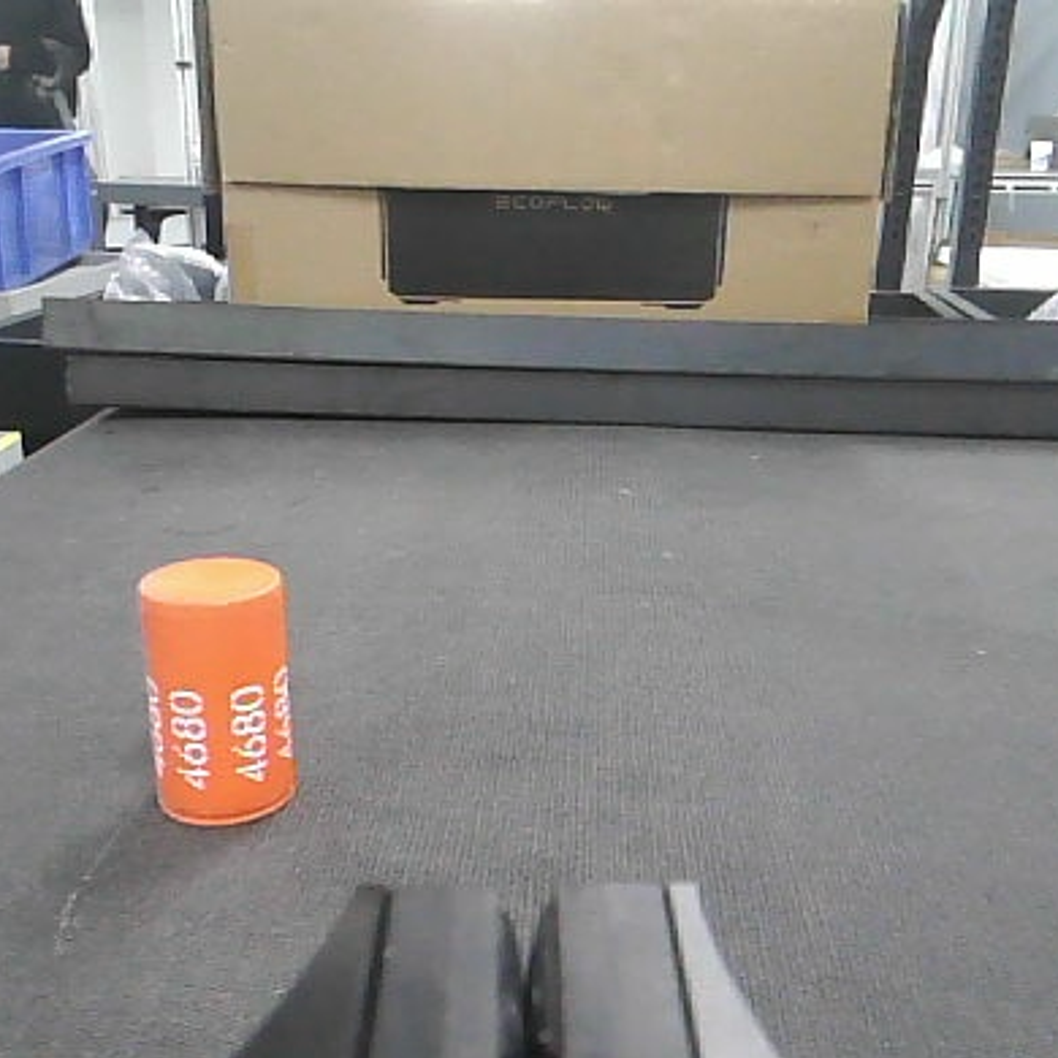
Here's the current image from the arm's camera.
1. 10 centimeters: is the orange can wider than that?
no
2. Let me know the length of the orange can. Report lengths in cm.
8.8
